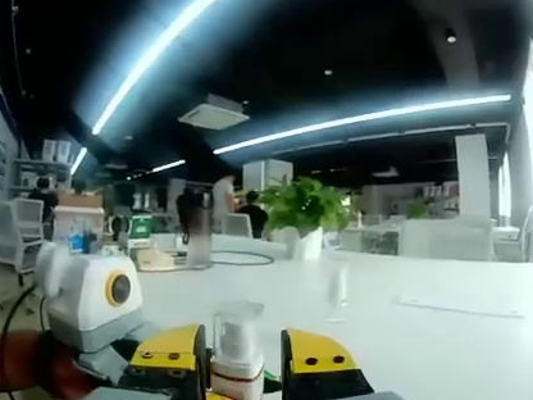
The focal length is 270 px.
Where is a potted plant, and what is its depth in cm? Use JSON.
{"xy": [308, 207], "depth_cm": 93.4}
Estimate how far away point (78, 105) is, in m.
3.76
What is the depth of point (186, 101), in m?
3.90
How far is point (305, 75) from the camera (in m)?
3.09
